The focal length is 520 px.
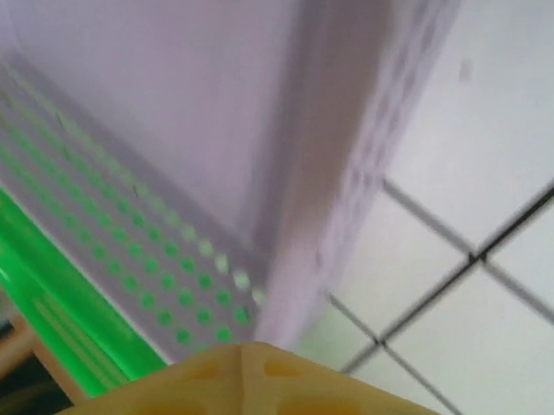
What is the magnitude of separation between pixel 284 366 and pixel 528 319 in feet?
0.50

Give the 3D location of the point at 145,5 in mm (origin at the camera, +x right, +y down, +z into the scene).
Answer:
(-63, -97, 241)

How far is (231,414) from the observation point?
6.8 centimetres

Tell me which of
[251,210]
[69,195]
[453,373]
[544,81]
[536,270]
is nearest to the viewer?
[544,81]

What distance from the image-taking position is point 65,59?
33.9 cm

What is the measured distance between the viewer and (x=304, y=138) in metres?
0.22

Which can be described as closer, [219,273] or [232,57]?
[232,57]

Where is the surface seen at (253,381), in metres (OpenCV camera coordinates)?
(-0.003, 0.025, 0.076)

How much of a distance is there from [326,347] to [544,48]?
0.23m

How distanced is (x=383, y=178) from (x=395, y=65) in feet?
0.17

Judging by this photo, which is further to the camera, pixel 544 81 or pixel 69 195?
pixel 69 195

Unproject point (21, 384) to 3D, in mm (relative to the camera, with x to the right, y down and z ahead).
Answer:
(-385, 267, 765)

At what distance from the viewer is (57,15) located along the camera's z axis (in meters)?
0.31

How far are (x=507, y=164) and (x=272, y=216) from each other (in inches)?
5.22

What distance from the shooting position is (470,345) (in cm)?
23.4

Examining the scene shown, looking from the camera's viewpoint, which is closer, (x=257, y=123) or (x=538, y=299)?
(x=538, y=299)

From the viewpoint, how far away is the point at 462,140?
0.17 meters

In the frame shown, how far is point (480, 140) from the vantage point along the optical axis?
0.17 m

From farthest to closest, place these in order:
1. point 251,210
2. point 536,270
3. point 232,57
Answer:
point 251,210 > point 232,57 > point 536,270

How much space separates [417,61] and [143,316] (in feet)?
0.65

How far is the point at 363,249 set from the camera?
0.803 feet

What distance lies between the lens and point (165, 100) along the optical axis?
0.28 meters

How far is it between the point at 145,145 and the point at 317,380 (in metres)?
0.28
